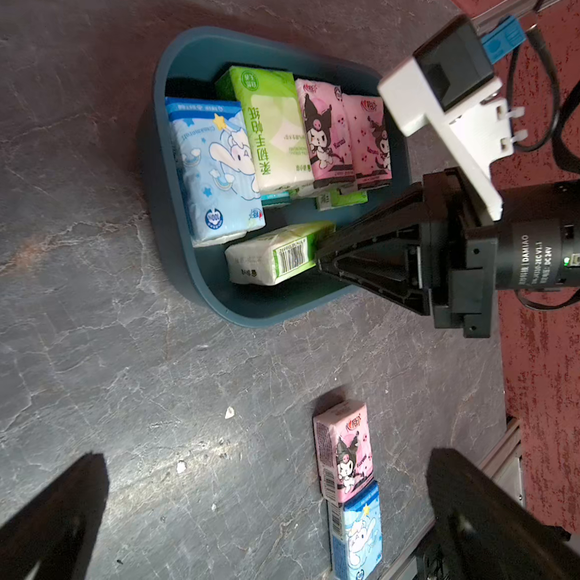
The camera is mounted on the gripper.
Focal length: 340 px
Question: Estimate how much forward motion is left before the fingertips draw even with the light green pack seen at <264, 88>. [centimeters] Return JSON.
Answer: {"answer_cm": 18.7}

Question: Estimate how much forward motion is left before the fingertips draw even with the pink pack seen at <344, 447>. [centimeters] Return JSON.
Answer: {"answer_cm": 14.6}

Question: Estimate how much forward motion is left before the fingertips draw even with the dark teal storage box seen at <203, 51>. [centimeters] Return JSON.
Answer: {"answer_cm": 16.9}

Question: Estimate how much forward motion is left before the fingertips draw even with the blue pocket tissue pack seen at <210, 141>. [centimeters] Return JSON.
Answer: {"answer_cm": 13.9}

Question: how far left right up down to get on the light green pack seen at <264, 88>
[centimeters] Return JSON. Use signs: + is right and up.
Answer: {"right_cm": -0.3, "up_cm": 9.0}

